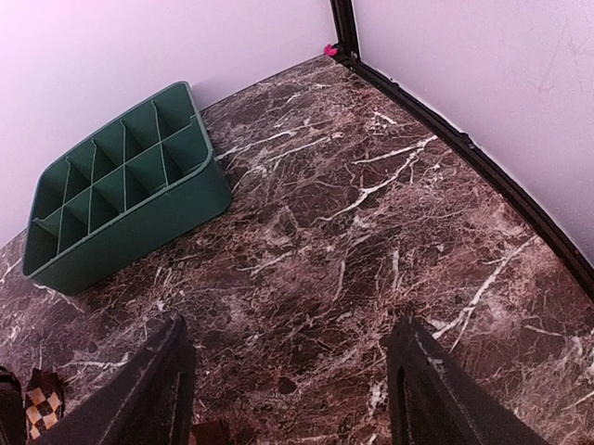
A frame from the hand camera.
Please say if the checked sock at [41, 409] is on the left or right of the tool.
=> left
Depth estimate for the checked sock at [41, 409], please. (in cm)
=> 27.8 cm
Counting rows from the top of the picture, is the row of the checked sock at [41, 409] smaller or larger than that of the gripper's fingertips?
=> larger
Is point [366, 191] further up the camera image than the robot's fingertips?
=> yes
